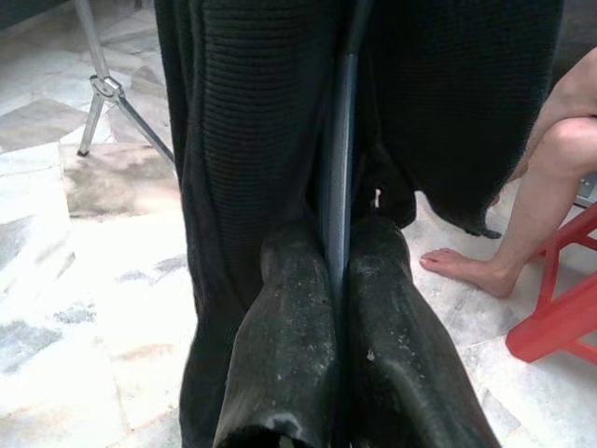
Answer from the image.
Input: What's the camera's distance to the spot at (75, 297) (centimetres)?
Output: 87.6 cm from the camera.
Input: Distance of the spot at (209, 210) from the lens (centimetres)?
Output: I'd say 9.4 cm.
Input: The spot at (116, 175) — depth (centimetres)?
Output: 112.0 cm from the camera.
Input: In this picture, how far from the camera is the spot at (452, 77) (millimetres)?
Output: It's about 84 mm away.
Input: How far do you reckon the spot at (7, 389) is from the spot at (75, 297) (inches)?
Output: Around 8.4 in, point to point.
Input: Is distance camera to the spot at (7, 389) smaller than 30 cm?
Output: No.
